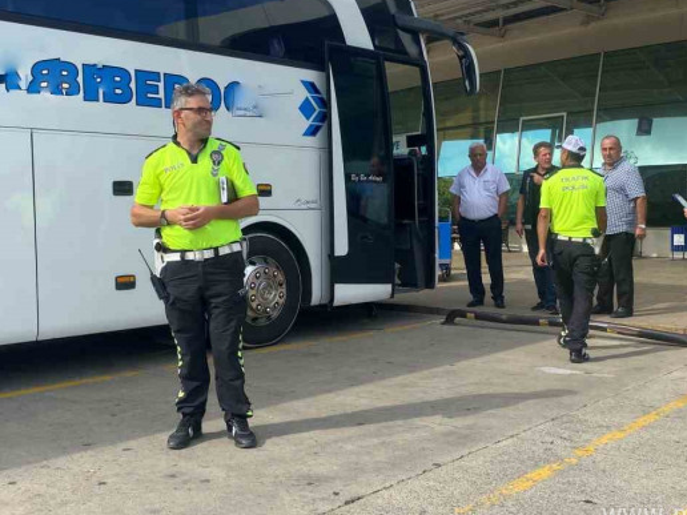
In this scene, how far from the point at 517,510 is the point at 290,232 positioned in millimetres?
4624

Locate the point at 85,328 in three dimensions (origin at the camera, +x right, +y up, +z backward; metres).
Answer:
(-1.96, -0.54, -6.61)

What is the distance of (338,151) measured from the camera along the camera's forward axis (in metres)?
8.30

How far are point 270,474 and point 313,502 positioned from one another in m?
0.48

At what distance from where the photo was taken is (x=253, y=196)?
15.7 ft

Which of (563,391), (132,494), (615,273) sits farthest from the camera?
(615,273)

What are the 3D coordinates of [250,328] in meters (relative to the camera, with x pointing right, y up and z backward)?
(-0.85, -0.65, -7.93)

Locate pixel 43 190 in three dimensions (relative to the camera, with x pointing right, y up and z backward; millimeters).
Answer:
(-2176, 482, -6313)

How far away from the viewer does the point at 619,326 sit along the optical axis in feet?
26.2

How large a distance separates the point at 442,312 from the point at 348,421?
5.05 metres

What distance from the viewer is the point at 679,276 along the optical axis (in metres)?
13.8

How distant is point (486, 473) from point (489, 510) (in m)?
0.51

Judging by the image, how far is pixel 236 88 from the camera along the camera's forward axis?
24.5ft

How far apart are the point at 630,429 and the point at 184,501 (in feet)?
8.89

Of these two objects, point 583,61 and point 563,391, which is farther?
point 583,61

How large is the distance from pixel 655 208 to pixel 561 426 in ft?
45.0

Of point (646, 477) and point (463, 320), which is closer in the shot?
point (646, 477)

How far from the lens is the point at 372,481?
4.25 m

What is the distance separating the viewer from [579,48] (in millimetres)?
19058

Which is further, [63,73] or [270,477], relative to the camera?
[63,73]

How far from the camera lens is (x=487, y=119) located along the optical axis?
69.8ft

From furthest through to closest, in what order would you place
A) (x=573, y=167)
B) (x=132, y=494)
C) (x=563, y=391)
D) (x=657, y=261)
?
(x=657, y=261)
(x=573, y=167)
(x=563, y=391)
(x=132, y=494)

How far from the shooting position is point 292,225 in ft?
26.3
